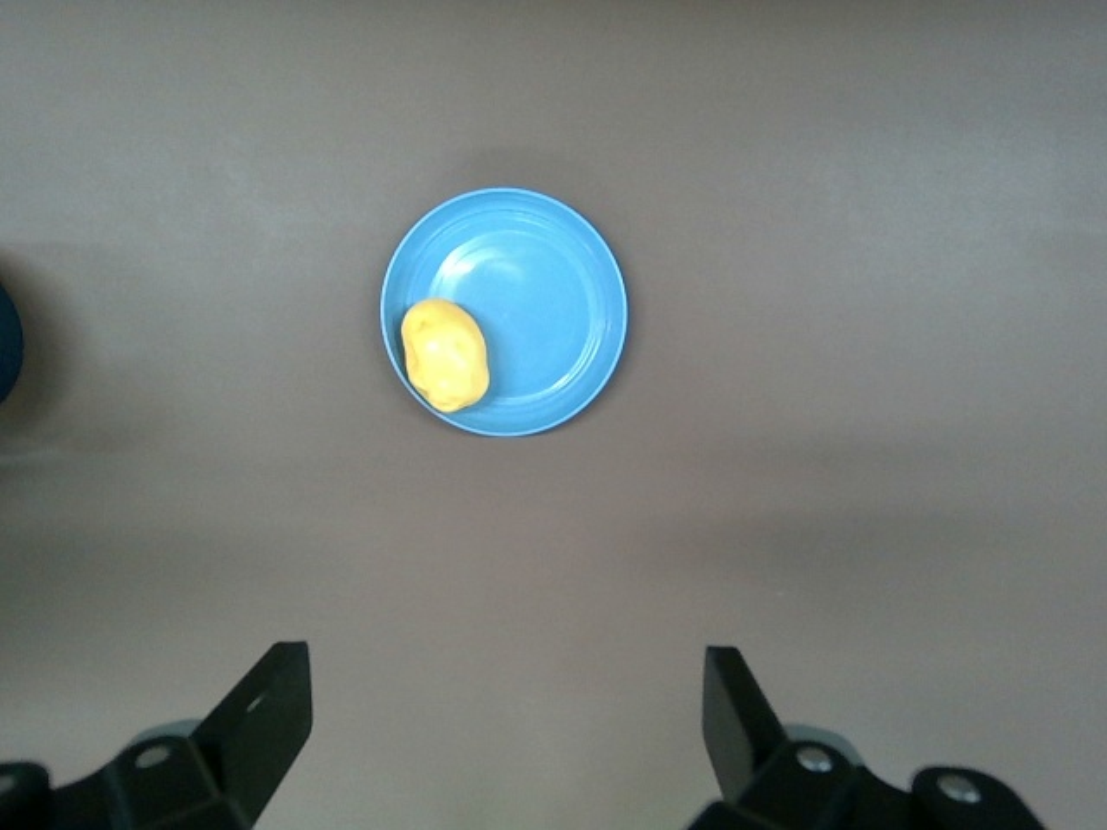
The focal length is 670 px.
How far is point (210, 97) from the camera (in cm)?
53.1
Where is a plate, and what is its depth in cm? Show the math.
Position in the image: (505, 251)
Opposite edges: (381, 312), (627, 312)
Size in pixels = 627 - 381 = 246 px
Physical size ≈ 20.0 cm
Distance = focal length * physical size / size in pixels = 670 * 20.0 / 246 = 54.5 cm
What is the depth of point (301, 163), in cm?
54.0
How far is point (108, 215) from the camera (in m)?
0.546
